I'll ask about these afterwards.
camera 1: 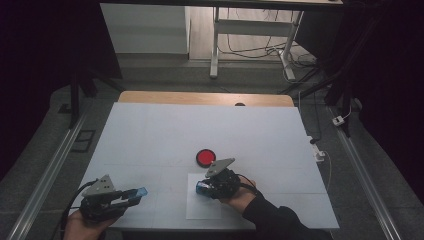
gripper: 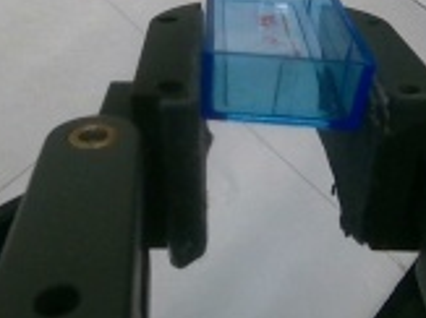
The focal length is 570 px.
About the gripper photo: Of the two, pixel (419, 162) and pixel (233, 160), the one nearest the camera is pixel (419, 162).
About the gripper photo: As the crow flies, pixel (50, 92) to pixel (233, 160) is 0.07 m.
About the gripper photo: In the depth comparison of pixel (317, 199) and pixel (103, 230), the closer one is pixel (103, 230).
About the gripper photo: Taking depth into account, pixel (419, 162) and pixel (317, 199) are 0.10 m apart.
